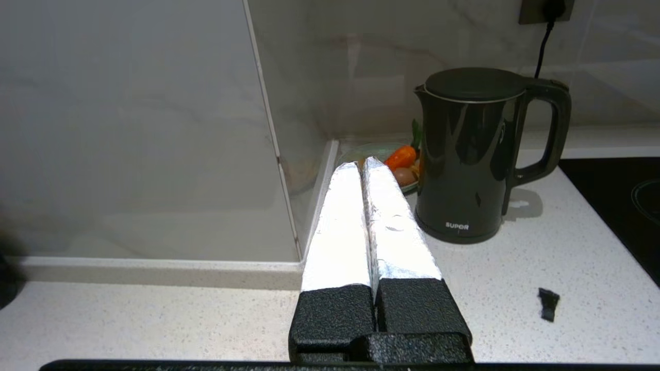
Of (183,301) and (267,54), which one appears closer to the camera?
(267,54)

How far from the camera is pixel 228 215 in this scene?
443 mm

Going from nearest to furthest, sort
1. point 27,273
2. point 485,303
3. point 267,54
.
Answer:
point 267,54 → point 485,303 → point 27,273

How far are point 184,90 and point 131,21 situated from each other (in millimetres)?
74

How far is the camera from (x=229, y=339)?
43.5 centimetres

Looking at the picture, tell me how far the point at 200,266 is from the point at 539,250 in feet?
1.671

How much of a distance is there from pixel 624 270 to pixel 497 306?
0.195 m

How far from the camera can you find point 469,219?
50.6cm

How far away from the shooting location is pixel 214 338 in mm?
438

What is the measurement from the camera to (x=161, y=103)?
358 millimetres

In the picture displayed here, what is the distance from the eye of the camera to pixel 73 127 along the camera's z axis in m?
0.387

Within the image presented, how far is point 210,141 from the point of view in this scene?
380 millimetres

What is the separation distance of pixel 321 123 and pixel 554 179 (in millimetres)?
465

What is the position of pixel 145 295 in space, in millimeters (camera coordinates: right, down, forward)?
(-283, 162, 510)

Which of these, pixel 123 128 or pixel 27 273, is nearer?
pixel 123 128

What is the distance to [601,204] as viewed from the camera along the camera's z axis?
571mm

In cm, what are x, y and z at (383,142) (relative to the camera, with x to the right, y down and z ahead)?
(12.4, -11.0, 79.2)

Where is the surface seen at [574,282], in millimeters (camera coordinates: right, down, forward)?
(333, 127, 454)

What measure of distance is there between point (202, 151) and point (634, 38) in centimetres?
78.1

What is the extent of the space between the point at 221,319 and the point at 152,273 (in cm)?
14.3

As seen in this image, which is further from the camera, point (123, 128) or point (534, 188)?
point (534, 188)

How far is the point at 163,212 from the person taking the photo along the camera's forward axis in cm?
45.3

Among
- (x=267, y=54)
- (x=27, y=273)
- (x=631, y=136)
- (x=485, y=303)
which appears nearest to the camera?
(x=267, y=54)
